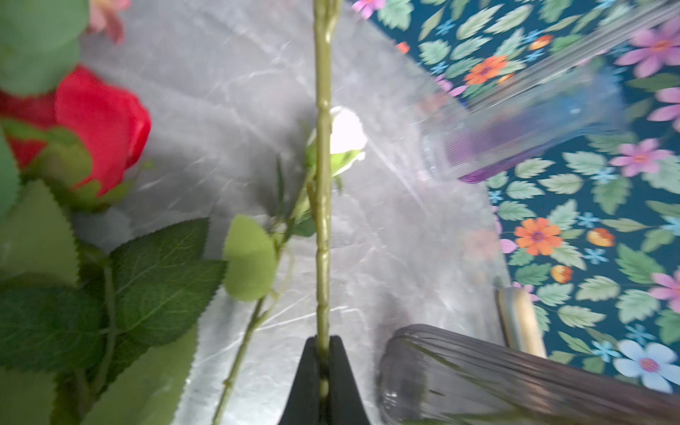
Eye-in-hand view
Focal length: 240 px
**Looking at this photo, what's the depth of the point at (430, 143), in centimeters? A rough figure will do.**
40 centimeters

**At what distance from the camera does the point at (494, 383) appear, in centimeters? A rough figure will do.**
18 centimeters

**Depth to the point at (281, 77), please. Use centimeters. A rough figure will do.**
23 centimeters

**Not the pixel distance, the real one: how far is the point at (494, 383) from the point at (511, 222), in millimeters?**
596 millimeters

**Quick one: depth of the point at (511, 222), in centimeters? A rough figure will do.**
63 centimeters

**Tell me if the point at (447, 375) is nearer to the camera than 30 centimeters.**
yes

